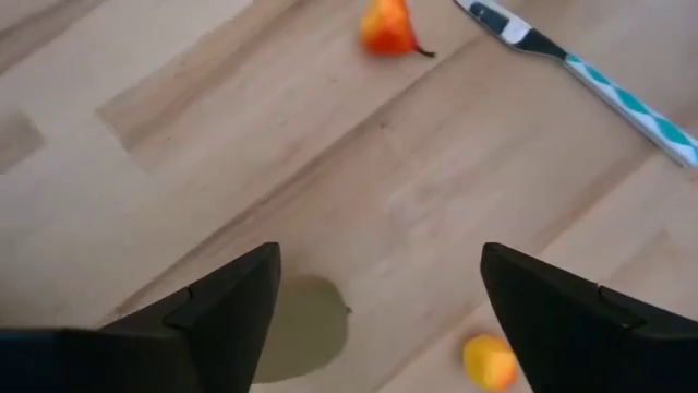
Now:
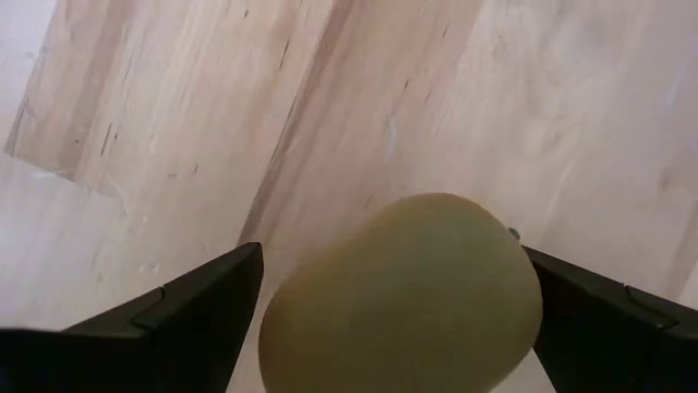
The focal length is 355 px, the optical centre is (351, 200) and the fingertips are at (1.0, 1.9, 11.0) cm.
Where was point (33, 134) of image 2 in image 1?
[119, 110]
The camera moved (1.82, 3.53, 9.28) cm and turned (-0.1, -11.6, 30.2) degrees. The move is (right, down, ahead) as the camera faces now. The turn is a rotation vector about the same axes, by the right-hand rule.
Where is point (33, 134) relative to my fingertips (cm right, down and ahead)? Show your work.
Match in image 1: (119, 110)
Lens distortion: small
With the camera's turn undone = (119, 110) rotated by (0.1, 11.6, -30.2) degrees = (196, 217)
Disparity in x = 196 - 33 = 163 px
Pixels from centre = 196 - 351 = -155 px
Depth = (focal length · move right - pixels from centre · move ahead) / disparity = (355 · 1.82 - (-155) · 9.28) / 163 = (646.1 - (-1438.4)) / 163 = 2084.5 / 163 = 12.8 cm
Right of the camera ≈ -11.7 cm
Down from the camera ≈ -2.4 cm
From the fingertips = (right, down, depth) - fingertips = (-11.7, -2.4, 12.8) - (1.0, 1.9, 11.0) = (-12.7, -4.3, 1.8) cm
Between the fingers? no
